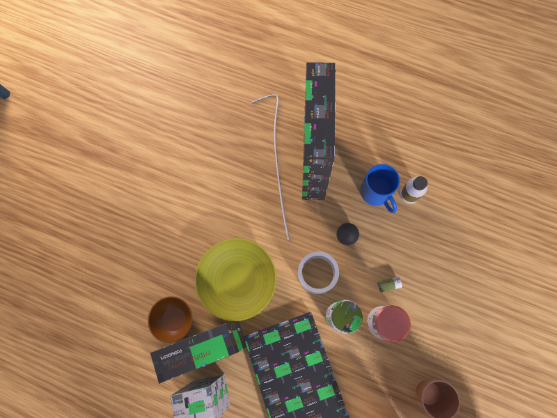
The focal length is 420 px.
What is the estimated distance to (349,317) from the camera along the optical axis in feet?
2.76

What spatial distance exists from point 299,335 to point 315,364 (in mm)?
71

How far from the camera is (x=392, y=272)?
3.303 feet

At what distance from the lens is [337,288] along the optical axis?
3.291 feet

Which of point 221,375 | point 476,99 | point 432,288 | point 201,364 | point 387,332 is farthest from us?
point 476,99

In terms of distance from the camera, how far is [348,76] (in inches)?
44.80

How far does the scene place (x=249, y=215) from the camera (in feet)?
3.46

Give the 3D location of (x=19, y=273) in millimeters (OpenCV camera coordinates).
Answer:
(-643, 160, 1045)

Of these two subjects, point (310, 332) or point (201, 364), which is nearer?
point (201, 364)

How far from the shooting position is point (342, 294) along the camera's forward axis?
3.279ft

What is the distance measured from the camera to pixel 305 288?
0.96 metres

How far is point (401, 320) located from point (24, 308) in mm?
884

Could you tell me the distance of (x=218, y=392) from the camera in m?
0.86

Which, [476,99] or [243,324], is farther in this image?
[476,99]

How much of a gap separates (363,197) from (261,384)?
0.50m

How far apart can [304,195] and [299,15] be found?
54.1cm

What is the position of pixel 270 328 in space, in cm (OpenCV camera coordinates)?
(-1.8, 27.4, 96.8)
